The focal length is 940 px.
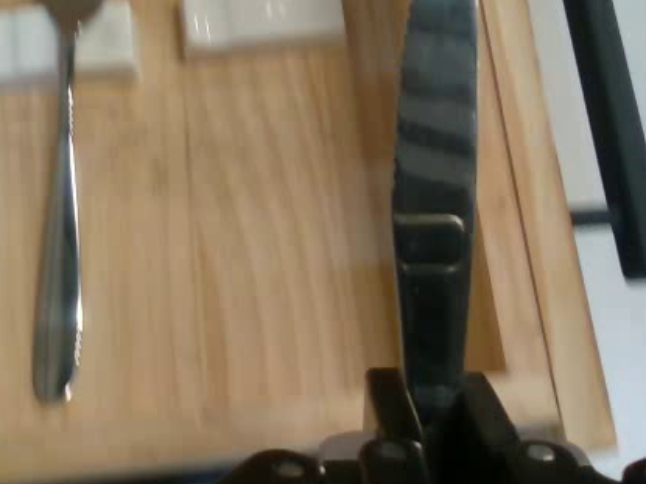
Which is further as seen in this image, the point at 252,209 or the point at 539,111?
the point at 252,209

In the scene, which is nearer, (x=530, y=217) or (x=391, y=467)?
(x=391, y=467)

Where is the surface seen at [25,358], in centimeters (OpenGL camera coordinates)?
(-12.7, -5.0, -39.4)

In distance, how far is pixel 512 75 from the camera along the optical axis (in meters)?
0.349

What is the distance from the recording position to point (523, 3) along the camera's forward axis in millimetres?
360

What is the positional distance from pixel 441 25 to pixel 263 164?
27.3 cm

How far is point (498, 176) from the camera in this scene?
34.5 centimetres

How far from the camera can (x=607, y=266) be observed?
0.450 meters

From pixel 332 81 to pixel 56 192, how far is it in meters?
0.136

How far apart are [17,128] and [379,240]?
0.559 feet

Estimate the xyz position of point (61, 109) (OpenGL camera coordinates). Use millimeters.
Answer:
(-118, 60, -420)

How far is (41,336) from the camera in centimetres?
39.5

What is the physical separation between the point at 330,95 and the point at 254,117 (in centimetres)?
3.7

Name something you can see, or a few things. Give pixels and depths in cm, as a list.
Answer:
- fork (63, 162): 41.5 cm
- open wooden drawer (226, 347): 40.2 cm
- metal table knife (441, 129): 16.1 cm

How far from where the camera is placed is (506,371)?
0.328 meters

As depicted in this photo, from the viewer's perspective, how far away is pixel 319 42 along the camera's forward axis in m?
0.439

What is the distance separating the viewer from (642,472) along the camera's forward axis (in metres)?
0.139
